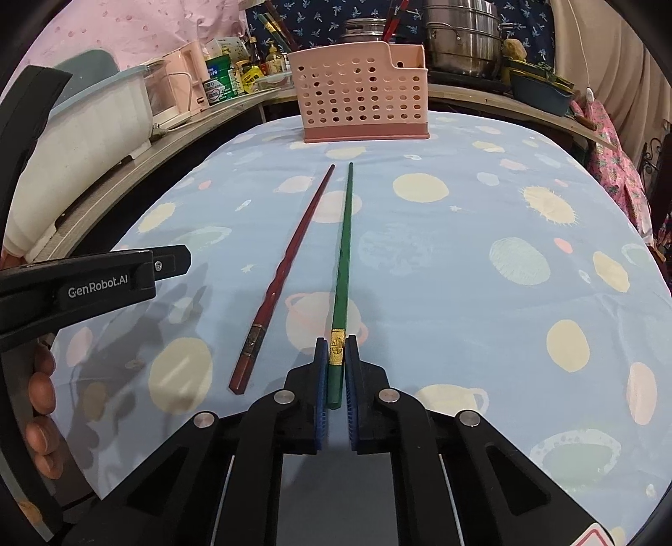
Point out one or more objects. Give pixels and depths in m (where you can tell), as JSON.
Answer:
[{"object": "gold band", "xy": [337, 346]}, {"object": "dark red chopstick", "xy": [279, 279], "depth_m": 0.164}]

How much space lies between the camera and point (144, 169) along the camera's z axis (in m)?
0.279

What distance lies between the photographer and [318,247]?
7.18 inches

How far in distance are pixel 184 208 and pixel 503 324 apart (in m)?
0.334

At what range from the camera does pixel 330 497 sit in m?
0.082

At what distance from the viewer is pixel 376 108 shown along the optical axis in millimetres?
294

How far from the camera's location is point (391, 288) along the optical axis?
0.494ft

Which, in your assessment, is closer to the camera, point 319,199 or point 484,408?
point 484,408

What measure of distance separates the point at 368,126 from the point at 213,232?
9.85 inches

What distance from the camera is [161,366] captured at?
133mm

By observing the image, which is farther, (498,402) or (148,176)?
(148,176)

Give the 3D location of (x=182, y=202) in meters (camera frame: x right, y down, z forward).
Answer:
(-0.200, -0.102, 0.281)

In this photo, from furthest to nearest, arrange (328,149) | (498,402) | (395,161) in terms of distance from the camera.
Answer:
(328,149) → (395,161) → (498,402)

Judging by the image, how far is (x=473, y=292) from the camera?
0.140 metres

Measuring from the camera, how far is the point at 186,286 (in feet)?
0.582

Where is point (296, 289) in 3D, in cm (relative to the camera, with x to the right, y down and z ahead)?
(-2.6, 0.4, 16.0)

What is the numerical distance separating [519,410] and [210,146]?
59.5cm
